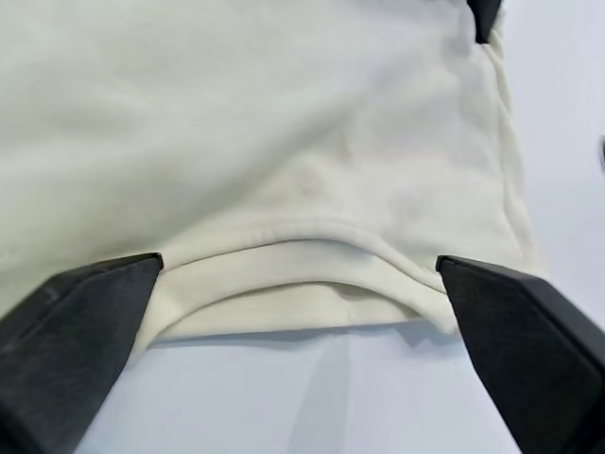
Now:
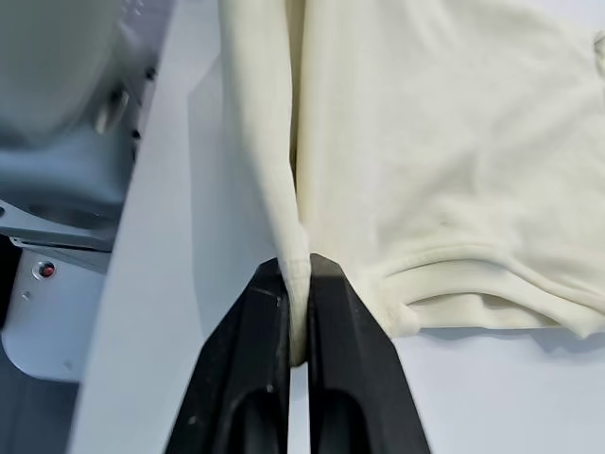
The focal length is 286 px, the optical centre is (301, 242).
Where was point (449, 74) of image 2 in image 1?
out of view
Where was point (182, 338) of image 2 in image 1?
out of view
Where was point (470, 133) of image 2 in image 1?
[218, 56]
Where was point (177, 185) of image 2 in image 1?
out of view
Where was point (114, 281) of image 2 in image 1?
out of view
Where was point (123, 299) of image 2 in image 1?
out of view
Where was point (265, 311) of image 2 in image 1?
on the gripper
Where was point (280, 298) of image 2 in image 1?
on the gripper
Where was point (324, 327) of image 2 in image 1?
on the gripper
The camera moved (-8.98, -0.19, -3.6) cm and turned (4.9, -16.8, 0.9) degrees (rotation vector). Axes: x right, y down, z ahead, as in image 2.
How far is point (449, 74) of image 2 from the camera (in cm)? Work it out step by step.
In image 1: out of view, so can't triangulate
Depth: about 16.4 cm
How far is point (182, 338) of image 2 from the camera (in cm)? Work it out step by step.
In image 1: out of view, so can't triangulate
Depth: about 11.7 cm
